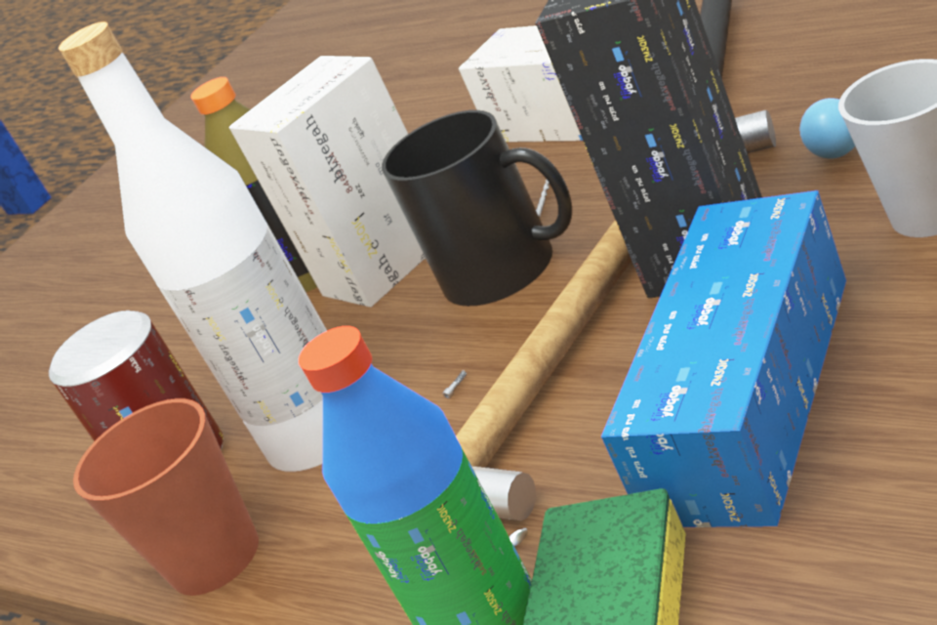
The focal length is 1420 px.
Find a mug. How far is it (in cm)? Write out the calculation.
Location: (474, 206)
Edge pixels: (443, 116), (528, 285)
Span in the image = √((528 - 443)² + (285 - 116)²) = 189 px
Physical span ≈ 13.4 cm
Distance = focal length · physical span / span in the image = 1420 · 13.4 / 189 = 100.7 cm
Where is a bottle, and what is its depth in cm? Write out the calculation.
Location: (210, 257)
Edge pixels: (152, 277), (258, 210)
Span in the image = √((258 - 152)² + (277 - 210)²) = 125 px
Physical span ≈ 7.4 cm
Distance = focal length · physical span / span in the image = 1420 · 7.4 / 125 = 84.1 cm
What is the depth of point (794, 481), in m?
0.728
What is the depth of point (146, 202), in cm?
81.9
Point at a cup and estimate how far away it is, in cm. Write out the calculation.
Location: (176, 505)
Edge pixels: (114, 425), (250, 561)
Span in the image = √((250 - 114)² + (561 - 425)²) = 192 px
Physical span ≈ 11.7 cm
Distance = focal length · physical span / span in the image = 1420 · 11.7 / 192 = 86.5 cm
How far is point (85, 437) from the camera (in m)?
1.064
